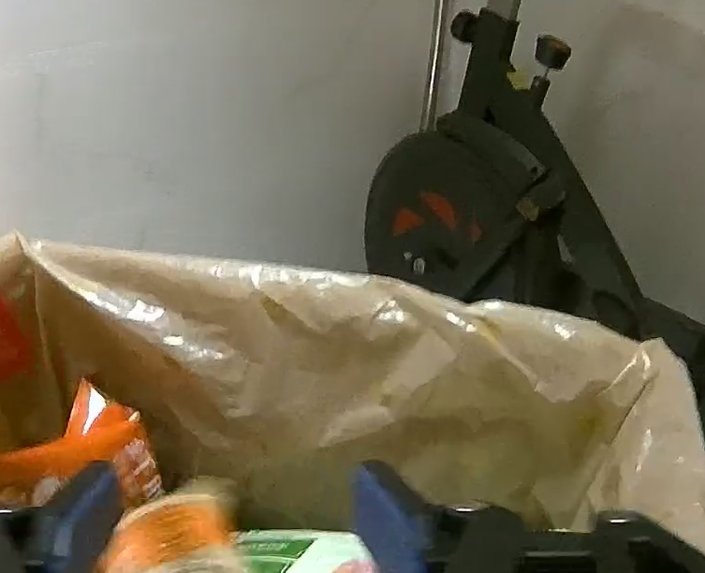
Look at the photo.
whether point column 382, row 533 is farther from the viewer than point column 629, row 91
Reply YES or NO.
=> NO
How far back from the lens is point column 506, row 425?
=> 24.4 cm
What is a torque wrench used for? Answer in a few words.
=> Tightening bolts to a set torque
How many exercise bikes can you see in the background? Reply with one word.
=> One
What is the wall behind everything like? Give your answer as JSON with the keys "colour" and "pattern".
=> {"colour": "grey", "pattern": "plain"}
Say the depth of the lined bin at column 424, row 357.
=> 24.9 cm
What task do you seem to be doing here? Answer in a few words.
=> Picking or placing packaged items
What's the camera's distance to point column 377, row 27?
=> 131.8 cm
